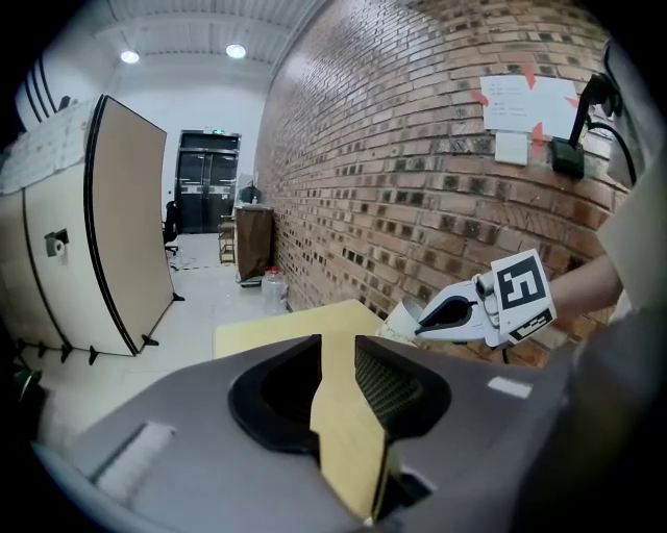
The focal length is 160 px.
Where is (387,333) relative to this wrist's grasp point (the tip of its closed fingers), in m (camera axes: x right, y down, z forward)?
(0.081, 0.073, 0.140)

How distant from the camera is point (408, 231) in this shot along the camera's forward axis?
1.711 ft

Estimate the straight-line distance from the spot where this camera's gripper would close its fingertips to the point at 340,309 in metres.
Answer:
0.579

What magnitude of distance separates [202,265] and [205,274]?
1.260 ft

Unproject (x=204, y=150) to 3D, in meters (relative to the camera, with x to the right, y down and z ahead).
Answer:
(-3.759, -3.197, 3.160)

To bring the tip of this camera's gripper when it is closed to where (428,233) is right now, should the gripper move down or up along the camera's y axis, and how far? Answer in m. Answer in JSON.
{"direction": "up", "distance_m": 0.142}

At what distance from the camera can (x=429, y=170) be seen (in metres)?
0.424

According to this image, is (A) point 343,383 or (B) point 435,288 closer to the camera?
(A) point 343,383

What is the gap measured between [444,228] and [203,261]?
3.430m

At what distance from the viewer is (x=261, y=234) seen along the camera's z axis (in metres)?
1.731

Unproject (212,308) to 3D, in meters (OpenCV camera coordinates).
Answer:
(-1.365, 0.529, 1.439)

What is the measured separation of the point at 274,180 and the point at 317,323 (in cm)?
210.7

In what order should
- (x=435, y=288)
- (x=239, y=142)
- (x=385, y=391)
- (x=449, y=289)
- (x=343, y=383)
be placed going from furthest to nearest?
1. (x=239, y=142)
2. (x=435, y=288)
3. (x=343, y=383)
4. (x=449, y=289)
5. (x=385, y=391)

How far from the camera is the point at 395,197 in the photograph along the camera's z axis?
0.547 m

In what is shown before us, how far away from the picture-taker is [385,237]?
0.607 metres

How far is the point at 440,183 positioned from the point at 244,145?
560.3 centimetres

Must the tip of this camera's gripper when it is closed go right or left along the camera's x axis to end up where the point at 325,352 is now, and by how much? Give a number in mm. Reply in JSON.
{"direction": "left", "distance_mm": 38}

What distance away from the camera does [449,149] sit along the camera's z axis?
357 mm

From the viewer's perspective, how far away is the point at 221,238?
2565 millimetres

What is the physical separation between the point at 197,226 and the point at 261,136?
3207 millimetres

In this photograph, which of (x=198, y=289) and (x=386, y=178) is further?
(x=198, y=289)

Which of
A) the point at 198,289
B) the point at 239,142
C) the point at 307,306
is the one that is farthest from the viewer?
the point at 239,142

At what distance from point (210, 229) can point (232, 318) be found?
4178 millimetres

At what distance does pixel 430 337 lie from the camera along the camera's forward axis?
0.196 meters

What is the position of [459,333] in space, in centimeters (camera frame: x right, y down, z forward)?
(16.9, 10.0, 17.1)

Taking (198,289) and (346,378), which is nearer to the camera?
(346,378)

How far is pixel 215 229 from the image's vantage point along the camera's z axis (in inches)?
163.58
